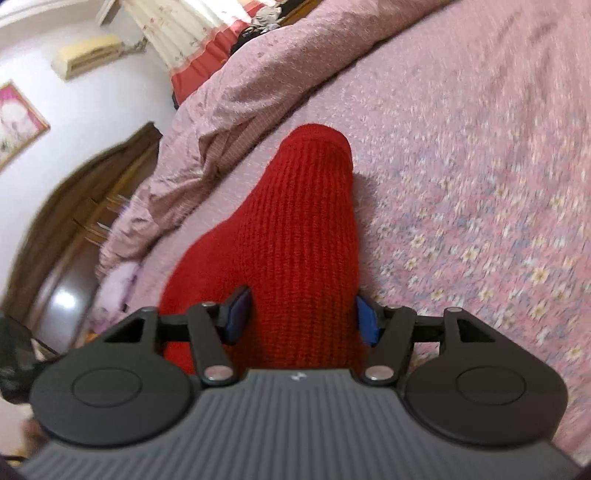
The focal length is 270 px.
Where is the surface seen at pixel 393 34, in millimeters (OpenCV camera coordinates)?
(220, -450, 498)

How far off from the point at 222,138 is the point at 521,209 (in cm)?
67.0

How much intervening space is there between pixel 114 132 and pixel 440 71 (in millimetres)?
2215

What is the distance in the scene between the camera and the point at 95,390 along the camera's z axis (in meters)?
0.040

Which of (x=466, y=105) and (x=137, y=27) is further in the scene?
(x=137, y=27)

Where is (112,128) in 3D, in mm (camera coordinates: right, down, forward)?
(-1462, -765, 1682)

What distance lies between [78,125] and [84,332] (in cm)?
147.8

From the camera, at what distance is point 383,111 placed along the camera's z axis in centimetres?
32.3

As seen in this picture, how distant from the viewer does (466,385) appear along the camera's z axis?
0.148ft

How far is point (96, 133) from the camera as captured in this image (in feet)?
5.092

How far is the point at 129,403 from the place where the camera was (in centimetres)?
4.0

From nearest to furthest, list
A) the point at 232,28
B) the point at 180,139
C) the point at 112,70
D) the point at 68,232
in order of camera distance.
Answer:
the point at 180,139
the point at 68,232
the point at 112,70
the point at 232,28

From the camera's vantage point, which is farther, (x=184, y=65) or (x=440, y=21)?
(x=184, y=65)

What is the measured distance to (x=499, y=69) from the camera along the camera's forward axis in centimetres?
19.5

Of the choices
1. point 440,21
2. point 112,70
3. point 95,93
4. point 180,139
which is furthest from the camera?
point 112,70

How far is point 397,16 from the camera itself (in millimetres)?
458

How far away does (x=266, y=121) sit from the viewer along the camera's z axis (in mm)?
651

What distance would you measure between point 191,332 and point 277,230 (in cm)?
7.9

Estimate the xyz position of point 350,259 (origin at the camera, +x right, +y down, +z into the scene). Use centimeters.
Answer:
(2.7, 1.7, 14.0)

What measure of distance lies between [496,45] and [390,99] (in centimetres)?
17.7

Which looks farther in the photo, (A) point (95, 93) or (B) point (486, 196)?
(A) point (95, 93)

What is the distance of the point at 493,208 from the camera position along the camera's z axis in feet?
0.469

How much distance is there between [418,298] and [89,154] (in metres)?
2.088
